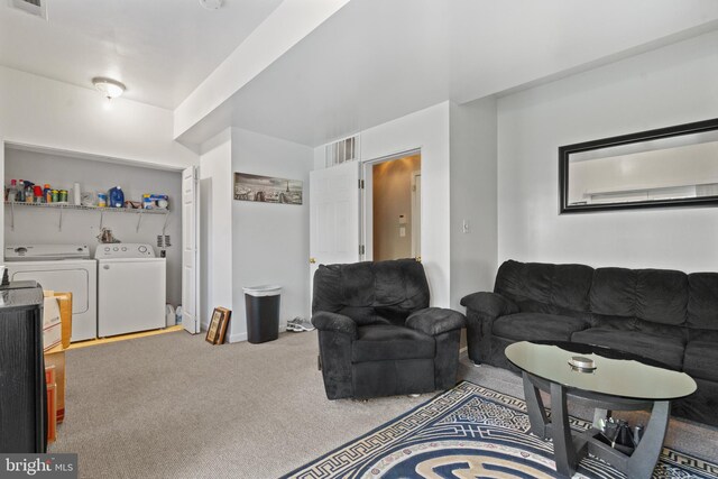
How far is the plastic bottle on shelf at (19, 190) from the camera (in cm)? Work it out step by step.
Opposite edges: (20, 179), (20, 202)
Real size ≈ 24.6 cm
Apparent size = 202 − 179 = 23 px
Focal length ≈ 350 px
Distance = focal length × real size / apparent size = 350 × 24.6 / 23 = 374.3 cm
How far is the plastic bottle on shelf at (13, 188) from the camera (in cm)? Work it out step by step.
Opposite edges: (13, 178), (12, 201)
Real size ≈ 24.1 cm
Apparent size = √((13 − 12)² + (201 − 178)²) = 23 px
Distance = focal length × real size / apparent size = 350 × 24.1 / 23 = 366.7 cm
